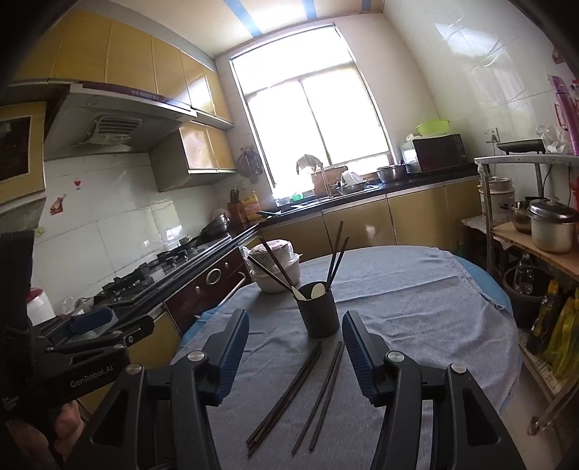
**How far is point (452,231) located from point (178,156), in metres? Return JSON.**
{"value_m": 1.88}

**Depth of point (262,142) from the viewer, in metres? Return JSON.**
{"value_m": 1.89}

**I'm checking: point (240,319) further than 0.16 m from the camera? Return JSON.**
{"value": false}

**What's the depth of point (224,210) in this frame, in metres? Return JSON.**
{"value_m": 1.85}

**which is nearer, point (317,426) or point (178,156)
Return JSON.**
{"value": "point (317,426)"}

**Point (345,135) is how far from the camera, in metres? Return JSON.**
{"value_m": 1.73}

